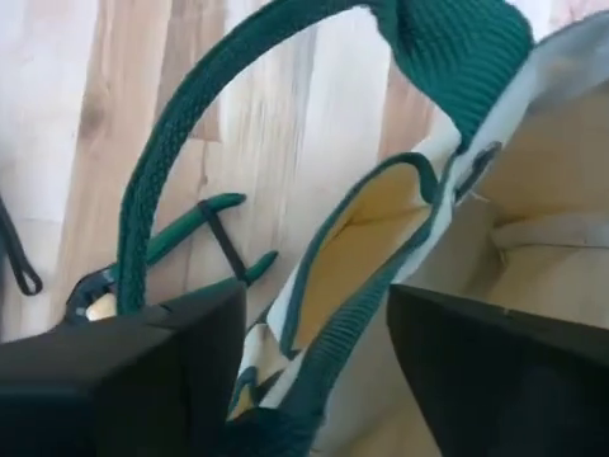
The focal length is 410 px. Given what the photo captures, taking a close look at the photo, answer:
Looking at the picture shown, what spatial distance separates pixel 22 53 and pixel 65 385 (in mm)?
274

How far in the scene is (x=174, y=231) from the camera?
0.220m

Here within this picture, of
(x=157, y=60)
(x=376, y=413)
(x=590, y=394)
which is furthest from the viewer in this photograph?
(x=157, y=60)

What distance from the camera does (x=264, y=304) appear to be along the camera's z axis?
23.1cm

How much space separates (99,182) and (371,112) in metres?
0.162

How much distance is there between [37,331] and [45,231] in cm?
5.8

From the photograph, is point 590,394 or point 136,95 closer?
point 590,394

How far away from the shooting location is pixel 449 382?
7.7 centimetres

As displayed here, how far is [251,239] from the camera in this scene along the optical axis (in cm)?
23.3

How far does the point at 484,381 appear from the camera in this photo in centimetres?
6.9

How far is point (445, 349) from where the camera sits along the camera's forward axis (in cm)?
7.8

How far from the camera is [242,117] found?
23.6cm

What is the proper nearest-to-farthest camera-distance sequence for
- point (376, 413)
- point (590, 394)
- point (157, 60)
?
point (590, 394), point (376, 413), point (157, 60)

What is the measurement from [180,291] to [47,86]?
0.144m

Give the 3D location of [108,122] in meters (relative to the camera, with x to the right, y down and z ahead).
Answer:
(-0.115, -0.062, 0.234)

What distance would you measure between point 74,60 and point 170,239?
124mm

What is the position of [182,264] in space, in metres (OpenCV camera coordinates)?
(-0.070, 0.021, 0.231)

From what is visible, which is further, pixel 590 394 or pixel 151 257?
pixel 151 257

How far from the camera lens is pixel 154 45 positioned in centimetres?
23.7

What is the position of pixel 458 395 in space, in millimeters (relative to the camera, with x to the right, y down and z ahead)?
(27, 30, 75)

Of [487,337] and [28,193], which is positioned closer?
[487,337]

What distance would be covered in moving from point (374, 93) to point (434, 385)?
0.192 metres

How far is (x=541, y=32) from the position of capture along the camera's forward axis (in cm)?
24.4
